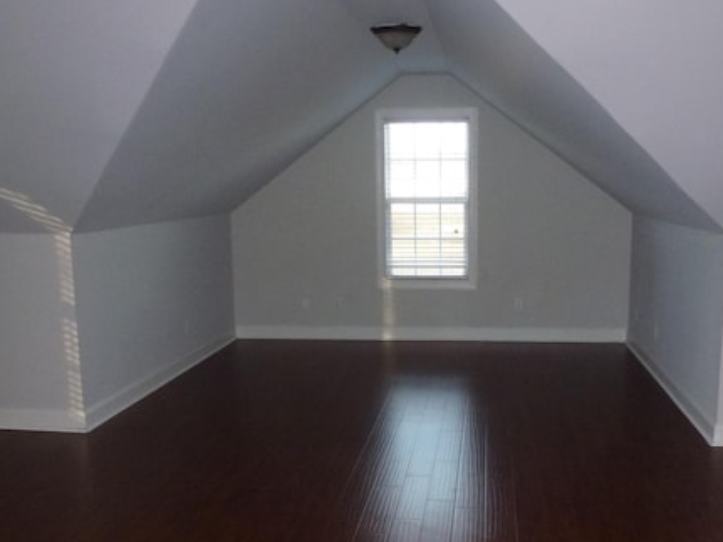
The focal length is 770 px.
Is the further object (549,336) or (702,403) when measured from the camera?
(549,336)

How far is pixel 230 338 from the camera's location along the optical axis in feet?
23.8

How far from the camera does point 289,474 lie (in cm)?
394

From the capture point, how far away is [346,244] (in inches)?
283

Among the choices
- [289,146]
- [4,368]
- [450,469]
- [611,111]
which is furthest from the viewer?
[289,146]

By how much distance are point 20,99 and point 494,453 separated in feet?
9.26

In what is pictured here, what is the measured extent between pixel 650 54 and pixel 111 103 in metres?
2.21

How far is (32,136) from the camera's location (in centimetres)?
365

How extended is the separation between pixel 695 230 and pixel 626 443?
1405mm

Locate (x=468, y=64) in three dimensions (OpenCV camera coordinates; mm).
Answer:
(724, -1377, 5244)

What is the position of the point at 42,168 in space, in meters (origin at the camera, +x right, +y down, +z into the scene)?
(-1.51, -0.48, 3.88)

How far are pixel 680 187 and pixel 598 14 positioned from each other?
1.20 metres

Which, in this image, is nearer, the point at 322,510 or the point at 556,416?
the point at 322,510

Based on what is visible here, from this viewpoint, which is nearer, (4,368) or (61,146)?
(61,146)

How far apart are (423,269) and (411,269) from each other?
110 mm

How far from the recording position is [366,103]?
7032mm

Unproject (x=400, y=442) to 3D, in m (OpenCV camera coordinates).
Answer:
(0.22, 0.97, 4.35)

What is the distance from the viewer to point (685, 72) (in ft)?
9.49

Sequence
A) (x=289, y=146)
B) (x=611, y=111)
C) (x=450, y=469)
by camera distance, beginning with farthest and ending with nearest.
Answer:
1. (x=289, y=146)
2. (x=450, y=469)
3. (x=611, y=111)

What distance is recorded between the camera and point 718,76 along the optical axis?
287 cm

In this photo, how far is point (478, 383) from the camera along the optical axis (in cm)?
558

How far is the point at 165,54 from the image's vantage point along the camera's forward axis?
3203 mm

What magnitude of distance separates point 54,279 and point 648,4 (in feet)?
11.4
